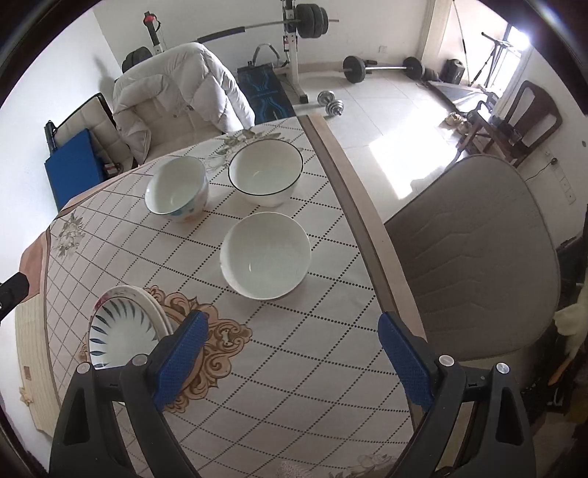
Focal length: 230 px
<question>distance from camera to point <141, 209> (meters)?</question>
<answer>0.37</answer>
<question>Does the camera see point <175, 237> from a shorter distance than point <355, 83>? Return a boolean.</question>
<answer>True</answer>
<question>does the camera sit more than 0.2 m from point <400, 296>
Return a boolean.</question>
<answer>True</answer>
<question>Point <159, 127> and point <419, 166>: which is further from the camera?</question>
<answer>point <419, 166></answer>
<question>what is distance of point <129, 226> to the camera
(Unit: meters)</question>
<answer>0.36</answer>
